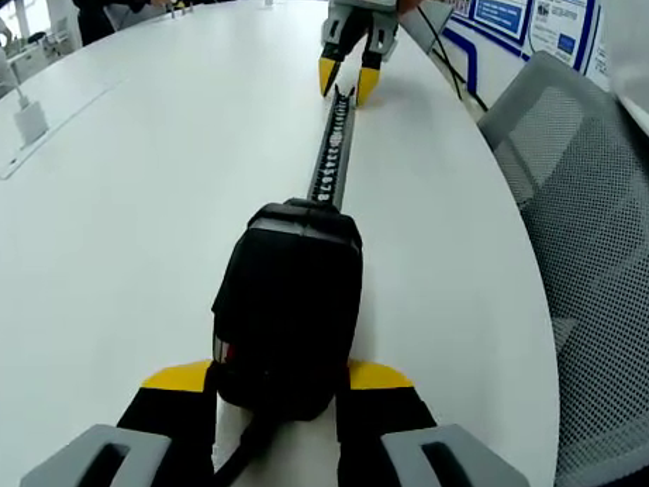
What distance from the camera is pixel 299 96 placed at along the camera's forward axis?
349 millimetres

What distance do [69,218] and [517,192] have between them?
48.1 cm

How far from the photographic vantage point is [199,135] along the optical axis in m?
0.27

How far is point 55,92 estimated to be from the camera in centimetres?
37.6

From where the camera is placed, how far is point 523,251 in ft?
0.74

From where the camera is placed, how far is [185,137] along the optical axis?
270 millimetres

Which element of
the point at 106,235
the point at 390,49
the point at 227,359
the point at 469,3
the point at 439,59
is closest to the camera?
the point at 227,359

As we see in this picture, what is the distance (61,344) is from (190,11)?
1515 mm

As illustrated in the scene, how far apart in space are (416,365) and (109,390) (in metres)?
0.18

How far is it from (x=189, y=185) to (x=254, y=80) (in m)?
0.24

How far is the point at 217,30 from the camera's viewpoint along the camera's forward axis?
645 millimetres

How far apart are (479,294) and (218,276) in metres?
0.18

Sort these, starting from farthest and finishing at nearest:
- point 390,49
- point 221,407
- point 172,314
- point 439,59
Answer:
point 439,59 → point 390,49 → point 172,314 → point 221,407

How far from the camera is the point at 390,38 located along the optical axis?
0.953ft

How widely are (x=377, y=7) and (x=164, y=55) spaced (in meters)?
0.48

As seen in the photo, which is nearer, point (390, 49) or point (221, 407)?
point (221, 407)

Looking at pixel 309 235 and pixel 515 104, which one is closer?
pixel 309 235

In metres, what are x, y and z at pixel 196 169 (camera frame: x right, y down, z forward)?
(-0.112, -0.065, 0.239)

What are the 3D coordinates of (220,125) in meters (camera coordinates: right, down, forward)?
(-0.110, -0.126, 0.287)

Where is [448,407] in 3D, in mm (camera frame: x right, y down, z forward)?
(75, 96, 145)

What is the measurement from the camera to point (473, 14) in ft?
6.73

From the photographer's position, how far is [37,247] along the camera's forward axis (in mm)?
163

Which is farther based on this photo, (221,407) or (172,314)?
(172,314)
